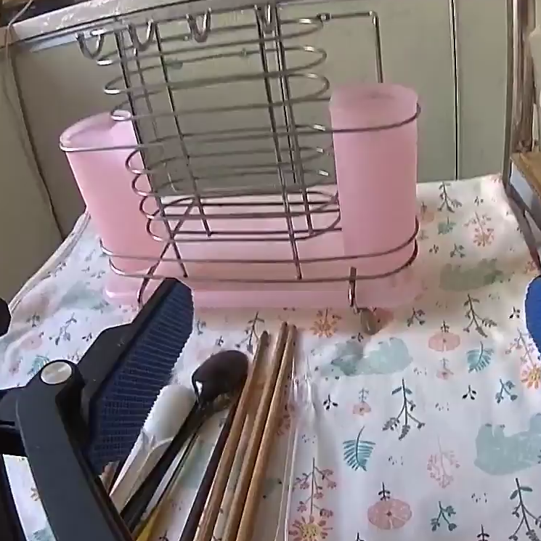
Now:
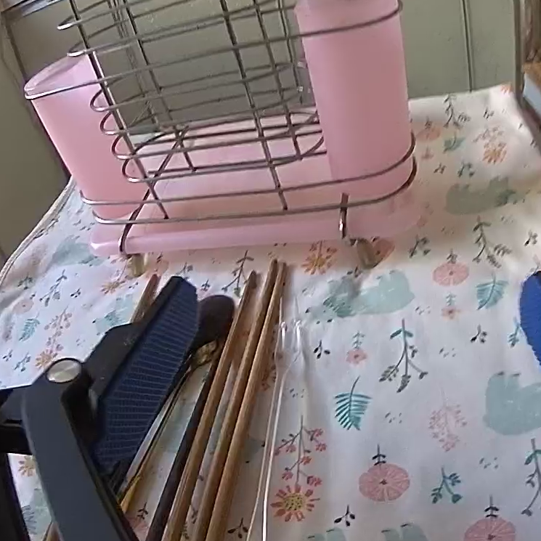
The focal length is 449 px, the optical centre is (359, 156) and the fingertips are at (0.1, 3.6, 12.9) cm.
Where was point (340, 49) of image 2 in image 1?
[365, 145]
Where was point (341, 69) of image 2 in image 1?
[364, 162]
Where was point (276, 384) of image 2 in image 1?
[290, 431]
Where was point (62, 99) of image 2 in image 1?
[98, 157]
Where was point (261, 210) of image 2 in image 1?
[276, 277]
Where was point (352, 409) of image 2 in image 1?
[359, 453]
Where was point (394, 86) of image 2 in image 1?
[407, 180]
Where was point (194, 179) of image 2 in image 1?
[214, 244]
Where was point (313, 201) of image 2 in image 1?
[325, 273]
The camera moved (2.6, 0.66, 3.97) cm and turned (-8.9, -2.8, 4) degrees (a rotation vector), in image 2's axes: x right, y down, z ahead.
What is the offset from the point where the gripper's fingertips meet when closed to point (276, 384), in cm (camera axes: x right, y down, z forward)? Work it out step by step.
Same point in image 1: (290, 431)
Lens distortion: large, but it mostly cancels out here
Without the rotation = (290, 431) rotated by (8.9, 2.8, -4) degrees = (332, 345)
Parallax in x = 332 - 276 = 56 px
Pixels from centre = 332 - 359 = -27 px
Depth = (focal length · move right - pixels from centre · move ahead) / parallax = (449 · 2.6 - (-27) · 3.97) / 56 = (1167.4 - (-107.19)) / 56 = 1274.59 / 56 = 22.8 cm
Right of the camera ≈ -4.7 cm
Down from the camera ≈ 12.9 cm
Offset = (right, down, depth) - fingertips = (-4.7, 12.9, 22.8) - (0.1, 3.6, 12.9) = (-4.8, 9.3, 9.9) cm
If I closed now, would that point be between the fingertips? no
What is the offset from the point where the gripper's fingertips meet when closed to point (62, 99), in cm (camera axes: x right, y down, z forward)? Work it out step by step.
Same point in image 1: (98, 157)
Lens distortion: too large to triangulate
Estimated depth ≈ 25.8 cm
Right of the camera ≈ -20.5 cm
Down from the camera ≈ -3.9 cm
Offset = (right, down, depth) - fingertips = (-20.5, -3.9, 25.8) - (0.1, 3.6, 12.9) = (-20.6, -7.5, 12.9) cm
If I closed now, would that point be between the fingertips? no
